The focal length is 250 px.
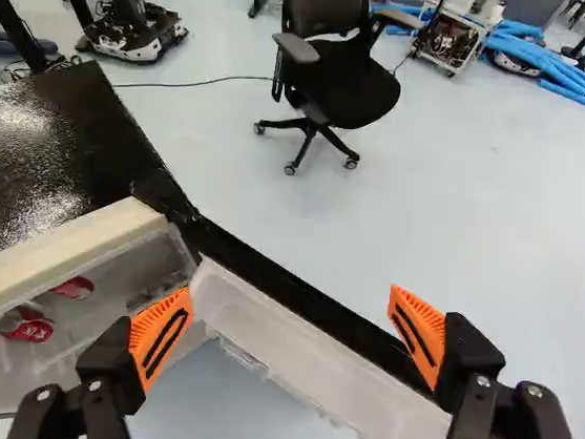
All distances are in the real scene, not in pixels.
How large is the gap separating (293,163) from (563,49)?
358.3 centimetres

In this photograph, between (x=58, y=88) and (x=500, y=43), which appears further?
(x=500, y=43)

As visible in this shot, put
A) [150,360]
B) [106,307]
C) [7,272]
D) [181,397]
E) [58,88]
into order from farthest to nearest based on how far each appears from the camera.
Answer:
1. [181,397]
2. [106,307]
3. [58,88]
4. [7,272]
5. [150,360]

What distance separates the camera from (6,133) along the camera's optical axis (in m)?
0.353

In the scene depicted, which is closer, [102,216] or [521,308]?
[102,216]

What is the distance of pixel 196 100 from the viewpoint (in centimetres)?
174.0

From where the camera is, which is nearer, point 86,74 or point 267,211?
point 86,74

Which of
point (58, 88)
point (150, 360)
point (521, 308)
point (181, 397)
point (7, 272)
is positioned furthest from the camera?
point (521, 308)

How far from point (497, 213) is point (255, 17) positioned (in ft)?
8.910

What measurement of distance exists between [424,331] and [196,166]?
57.86 inches

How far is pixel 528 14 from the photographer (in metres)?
2.727

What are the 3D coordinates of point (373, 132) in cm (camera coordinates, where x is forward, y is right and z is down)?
(175.2, 54.7, -58.4)

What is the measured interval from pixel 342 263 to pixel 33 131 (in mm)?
1090

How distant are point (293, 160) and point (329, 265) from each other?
69.0cm

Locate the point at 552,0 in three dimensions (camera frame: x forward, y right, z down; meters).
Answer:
(2.581, 2.684, -2.262)

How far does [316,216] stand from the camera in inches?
52.10

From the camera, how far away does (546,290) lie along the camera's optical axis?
1.232 m

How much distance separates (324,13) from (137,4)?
1.523 m

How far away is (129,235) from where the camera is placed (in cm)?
29.7

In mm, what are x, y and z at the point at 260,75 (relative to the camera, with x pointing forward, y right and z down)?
(2003, -243, -1105)

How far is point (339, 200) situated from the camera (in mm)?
1404

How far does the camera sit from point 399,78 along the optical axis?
220.3 cm

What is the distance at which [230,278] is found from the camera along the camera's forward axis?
0.304 metres
